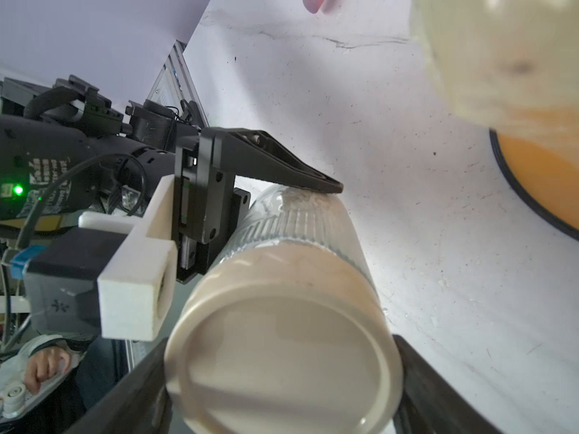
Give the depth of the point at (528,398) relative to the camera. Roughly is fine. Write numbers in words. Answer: Twenty-one centimetres
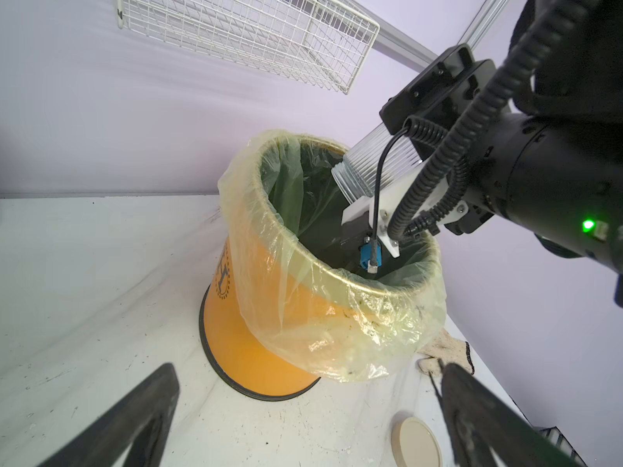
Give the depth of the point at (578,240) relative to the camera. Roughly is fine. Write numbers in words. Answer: Eleven centimetres
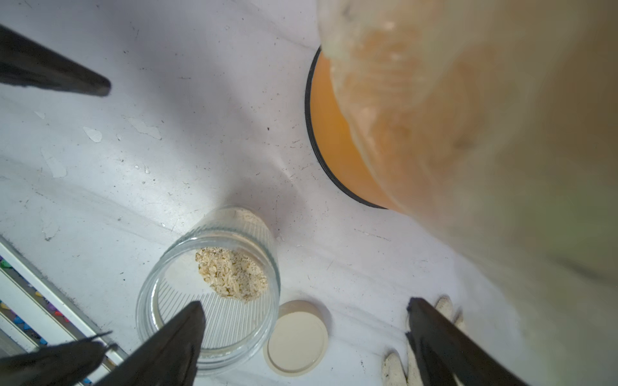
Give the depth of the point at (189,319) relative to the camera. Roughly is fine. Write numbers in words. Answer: Eight centimetres
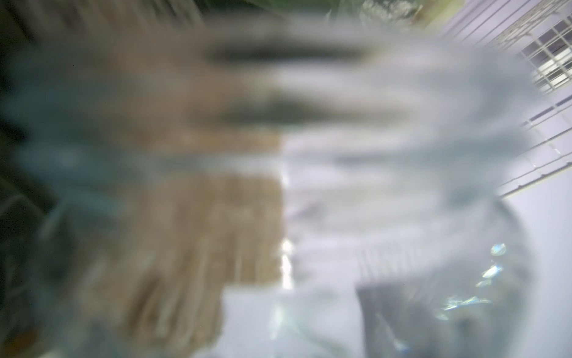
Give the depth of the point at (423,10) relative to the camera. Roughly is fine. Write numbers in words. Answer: Eleven centimetres
